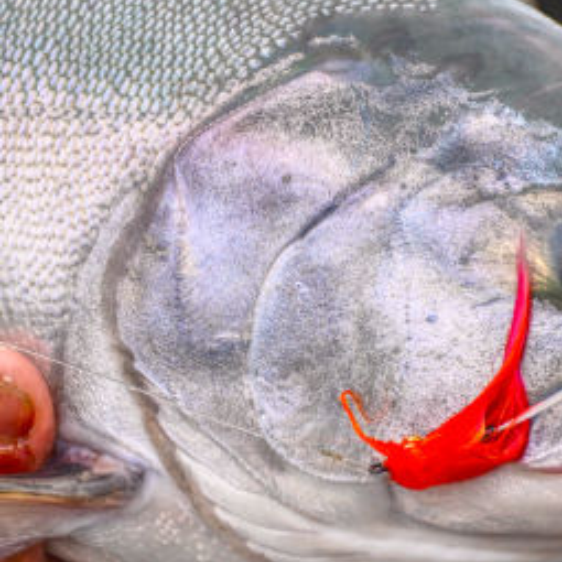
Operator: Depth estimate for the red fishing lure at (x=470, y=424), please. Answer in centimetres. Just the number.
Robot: 45.4
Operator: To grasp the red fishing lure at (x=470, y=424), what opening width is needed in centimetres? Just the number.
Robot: 3.8
